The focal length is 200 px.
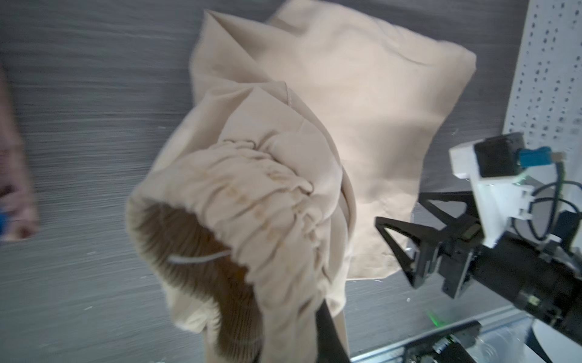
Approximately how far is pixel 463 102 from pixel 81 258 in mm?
514

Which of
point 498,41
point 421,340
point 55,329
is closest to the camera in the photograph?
point 55,329

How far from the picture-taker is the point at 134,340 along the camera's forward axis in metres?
0.269

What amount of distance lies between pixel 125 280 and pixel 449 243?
35.4 centimetres

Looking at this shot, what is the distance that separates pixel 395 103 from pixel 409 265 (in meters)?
0.175

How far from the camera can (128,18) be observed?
0.583ft

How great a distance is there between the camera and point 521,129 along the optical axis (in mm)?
283

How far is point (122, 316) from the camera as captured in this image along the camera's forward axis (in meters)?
0.256

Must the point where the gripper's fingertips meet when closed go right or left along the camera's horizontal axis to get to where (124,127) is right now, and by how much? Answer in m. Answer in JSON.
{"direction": "left", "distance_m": 0.169}

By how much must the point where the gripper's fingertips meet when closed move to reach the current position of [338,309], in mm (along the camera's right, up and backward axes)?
(22, -12, -7)

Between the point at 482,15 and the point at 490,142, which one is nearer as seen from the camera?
the point at 490,142

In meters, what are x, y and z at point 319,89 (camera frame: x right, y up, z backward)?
(0.025, 0.087, -0.223)

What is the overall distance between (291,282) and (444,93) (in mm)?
313

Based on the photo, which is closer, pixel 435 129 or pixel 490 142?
pixel 490 142

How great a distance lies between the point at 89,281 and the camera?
234mm

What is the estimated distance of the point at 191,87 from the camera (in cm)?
20.3

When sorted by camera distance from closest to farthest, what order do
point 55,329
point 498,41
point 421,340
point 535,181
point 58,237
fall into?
point 535,181 < point 58,237 < point 55,329 < point 498,41 < point 421,340

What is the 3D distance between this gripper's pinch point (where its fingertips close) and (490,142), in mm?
197

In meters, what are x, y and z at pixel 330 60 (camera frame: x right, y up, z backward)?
(0.035, 0.111, -0.212)

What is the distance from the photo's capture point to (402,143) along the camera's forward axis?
0.276m

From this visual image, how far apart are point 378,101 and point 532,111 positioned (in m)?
0.212

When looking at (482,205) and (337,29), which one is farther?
(337,29)

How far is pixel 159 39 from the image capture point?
0.187 metres

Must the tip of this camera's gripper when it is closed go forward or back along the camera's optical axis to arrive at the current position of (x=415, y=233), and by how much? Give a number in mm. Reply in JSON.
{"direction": "forward", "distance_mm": 104}

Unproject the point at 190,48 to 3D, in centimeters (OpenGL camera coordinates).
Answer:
(-10.1, 11.2, -19.4)

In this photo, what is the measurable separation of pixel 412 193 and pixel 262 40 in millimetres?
269

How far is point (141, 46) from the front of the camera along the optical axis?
18.5 cm
